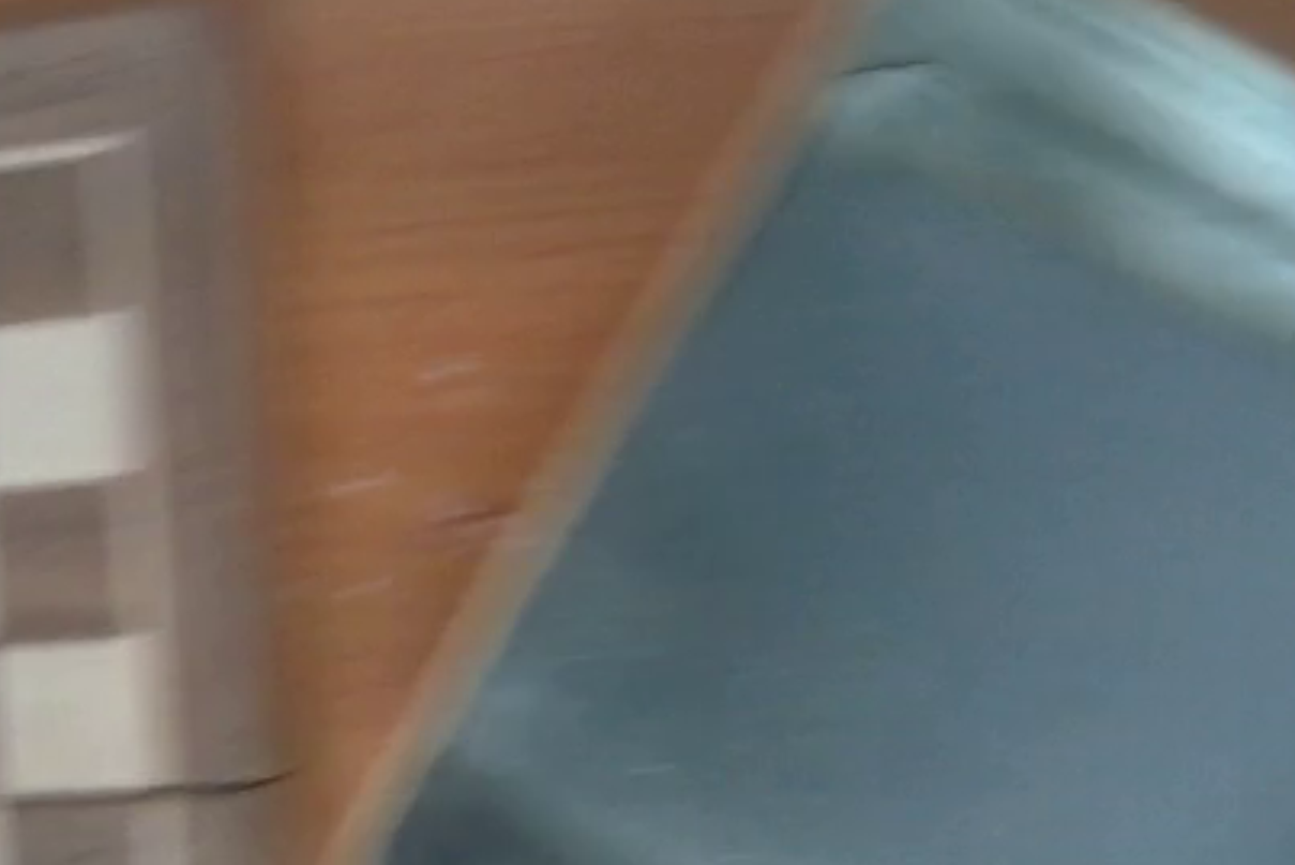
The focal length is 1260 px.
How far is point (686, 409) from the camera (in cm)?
23.9
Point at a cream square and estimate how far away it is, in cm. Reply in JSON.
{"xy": [75, 712], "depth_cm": 22.9}
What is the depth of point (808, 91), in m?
0.237
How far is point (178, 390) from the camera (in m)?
0.228
